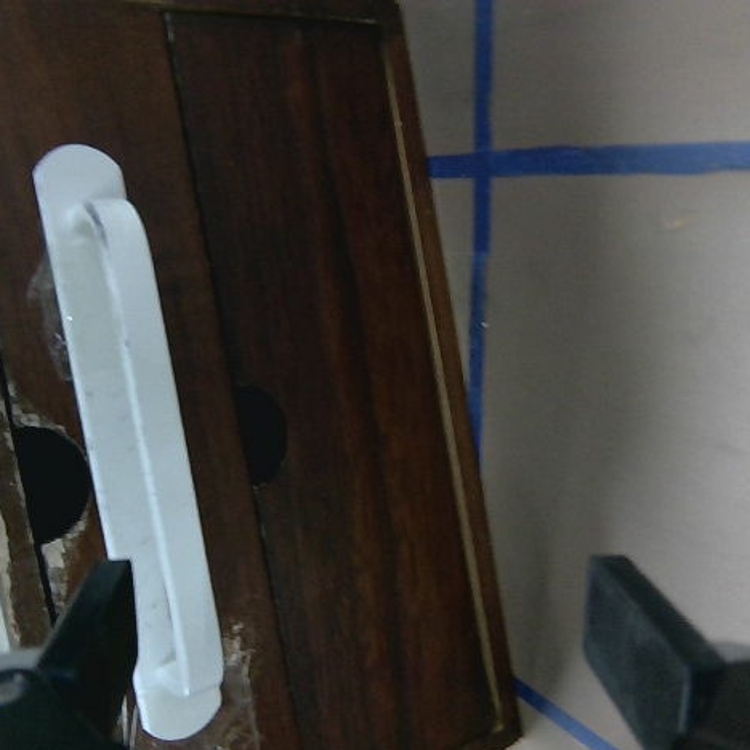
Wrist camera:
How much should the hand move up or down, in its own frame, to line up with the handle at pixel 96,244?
6.4 centimetres up
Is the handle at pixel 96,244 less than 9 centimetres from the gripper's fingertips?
no
